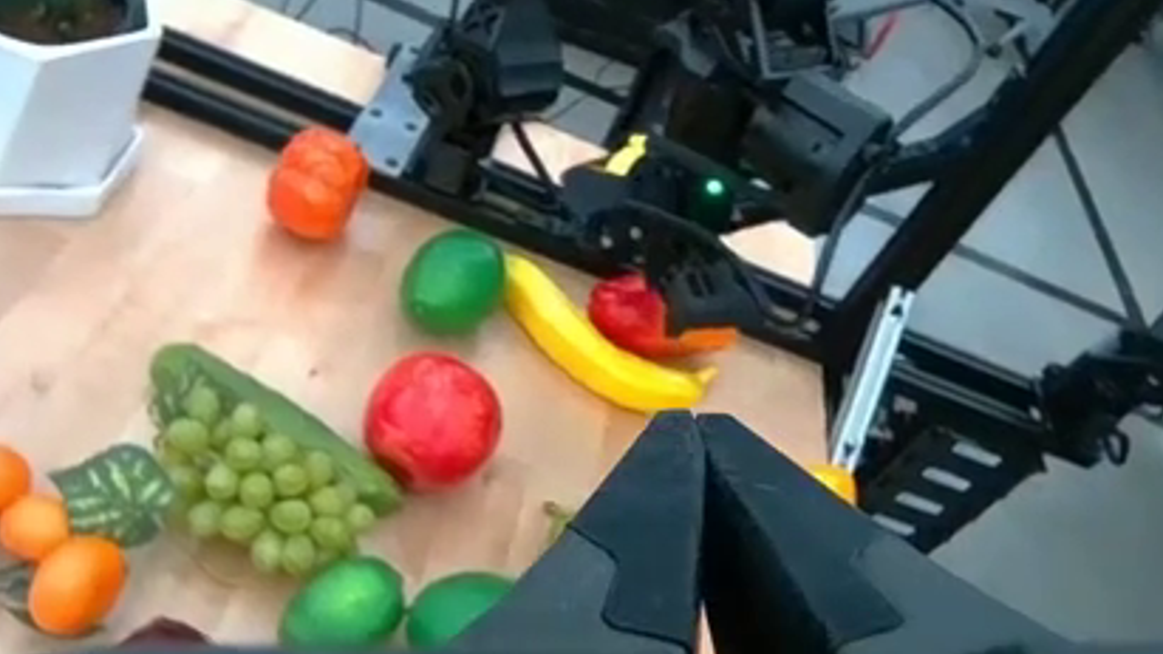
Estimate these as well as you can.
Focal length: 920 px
| Euclidean distance the white pot at (24, 131) to the vegetable at (434, 406) | 291 mm |
| the vegetable at (434, 406) - width | 80 mm |
| estimated depth of the vegetable at (434, 406) | 527 mm |
